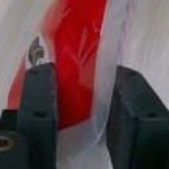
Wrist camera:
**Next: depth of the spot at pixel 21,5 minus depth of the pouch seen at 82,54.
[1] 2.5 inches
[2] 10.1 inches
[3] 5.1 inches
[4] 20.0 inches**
2

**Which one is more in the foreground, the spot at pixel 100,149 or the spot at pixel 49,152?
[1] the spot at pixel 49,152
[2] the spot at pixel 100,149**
1

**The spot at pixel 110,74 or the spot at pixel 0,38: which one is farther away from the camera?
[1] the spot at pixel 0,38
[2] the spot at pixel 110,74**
1

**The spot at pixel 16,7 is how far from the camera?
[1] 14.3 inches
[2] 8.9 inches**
1

